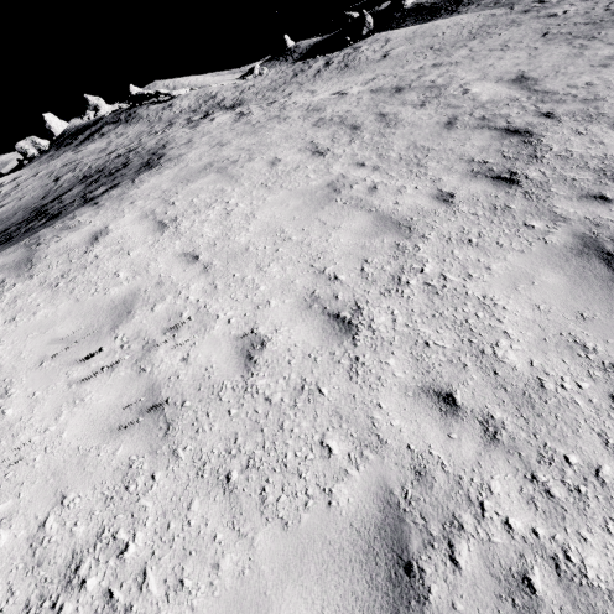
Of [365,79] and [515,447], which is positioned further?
[365,79]

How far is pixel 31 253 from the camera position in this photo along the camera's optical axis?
6.61 meters

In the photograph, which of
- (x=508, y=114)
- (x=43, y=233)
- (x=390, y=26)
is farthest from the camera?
(x=390, y=26)

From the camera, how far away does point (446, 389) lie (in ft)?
12.1

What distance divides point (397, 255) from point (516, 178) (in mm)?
2804

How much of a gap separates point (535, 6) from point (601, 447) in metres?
25.5

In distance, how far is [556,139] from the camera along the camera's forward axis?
7.18 meters

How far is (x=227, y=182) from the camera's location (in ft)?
27.0

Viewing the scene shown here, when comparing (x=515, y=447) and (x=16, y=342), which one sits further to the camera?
(x=16, y=342)

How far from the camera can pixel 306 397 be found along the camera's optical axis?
3856 mm

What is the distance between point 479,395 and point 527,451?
0.55 m

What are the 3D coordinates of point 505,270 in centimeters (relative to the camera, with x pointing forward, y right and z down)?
(475, 235, -45)

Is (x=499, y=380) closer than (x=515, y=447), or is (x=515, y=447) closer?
(x=515, y=447)

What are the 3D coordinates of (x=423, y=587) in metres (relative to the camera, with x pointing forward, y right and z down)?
(2.68, 0.74, 1.78)

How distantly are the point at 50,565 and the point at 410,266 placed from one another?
456 centimetres

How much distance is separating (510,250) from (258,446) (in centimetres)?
384

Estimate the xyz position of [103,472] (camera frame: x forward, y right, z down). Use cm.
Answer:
(356, -181, 145)

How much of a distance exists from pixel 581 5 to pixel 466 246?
63.7 feet

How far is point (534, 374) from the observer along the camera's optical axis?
145 inches

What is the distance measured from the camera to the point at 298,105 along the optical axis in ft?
52.1

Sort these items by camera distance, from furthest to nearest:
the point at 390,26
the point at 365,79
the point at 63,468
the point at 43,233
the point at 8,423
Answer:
the point at 390,26 → the point at 365,79 → the point at 43,233 → the point at 8,423 → the point at 63,468

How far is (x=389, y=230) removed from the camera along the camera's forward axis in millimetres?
5811

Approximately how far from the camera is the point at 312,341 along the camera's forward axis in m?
4.40
